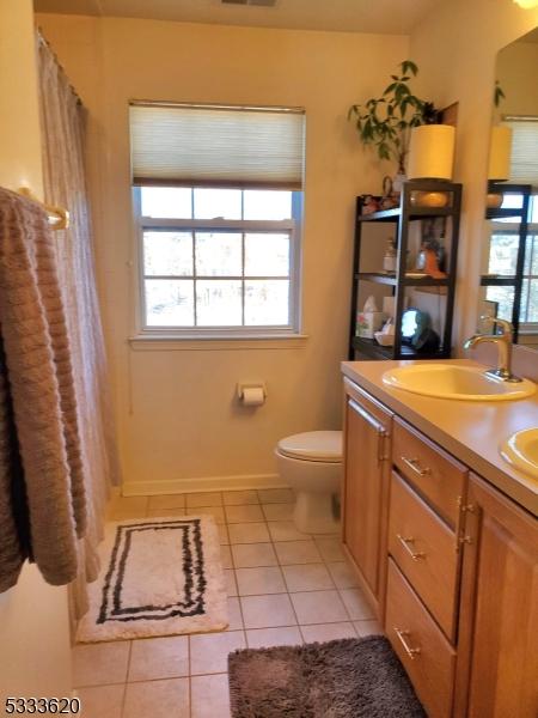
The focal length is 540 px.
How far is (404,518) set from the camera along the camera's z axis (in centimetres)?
157

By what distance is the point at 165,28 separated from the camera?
2.60 metres

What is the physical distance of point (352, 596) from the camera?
2.12 metres

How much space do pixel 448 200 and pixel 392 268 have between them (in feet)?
1.40

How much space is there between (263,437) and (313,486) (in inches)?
24.8

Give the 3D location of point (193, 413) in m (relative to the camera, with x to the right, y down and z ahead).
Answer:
(-0.41, 0.30, 2.97)

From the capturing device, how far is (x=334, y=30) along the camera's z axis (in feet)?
8.84

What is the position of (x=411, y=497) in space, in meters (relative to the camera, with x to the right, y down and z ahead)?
(0.40, 0.38, 1.52)

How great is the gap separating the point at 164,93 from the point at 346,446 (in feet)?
6.21

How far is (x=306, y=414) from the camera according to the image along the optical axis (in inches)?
121

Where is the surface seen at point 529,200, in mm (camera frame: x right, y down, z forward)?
(875, -533, 1833)

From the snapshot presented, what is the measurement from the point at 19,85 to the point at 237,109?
1815 millimetres

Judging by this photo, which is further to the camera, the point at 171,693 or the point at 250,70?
the point at 250,70

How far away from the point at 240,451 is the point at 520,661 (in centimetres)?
213

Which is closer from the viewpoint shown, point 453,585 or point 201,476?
point 453,585

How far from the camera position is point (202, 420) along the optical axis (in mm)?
2990

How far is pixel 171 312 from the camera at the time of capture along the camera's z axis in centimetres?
293

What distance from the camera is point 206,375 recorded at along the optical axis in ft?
9.68

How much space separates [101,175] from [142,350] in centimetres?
89

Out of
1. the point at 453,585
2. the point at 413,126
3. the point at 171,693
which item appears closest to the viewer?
the point at 453,585

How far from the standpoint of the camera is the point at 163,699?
5.36ft

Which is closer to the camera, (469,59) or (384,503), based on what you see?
(384,503)

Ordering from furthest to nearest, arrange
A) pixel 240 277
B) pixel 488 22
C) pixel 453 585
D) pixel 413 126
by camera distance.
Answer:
1. pixel 240 277
2. pixel 413 126
3. pixel 488 22
4. pixel 453 585
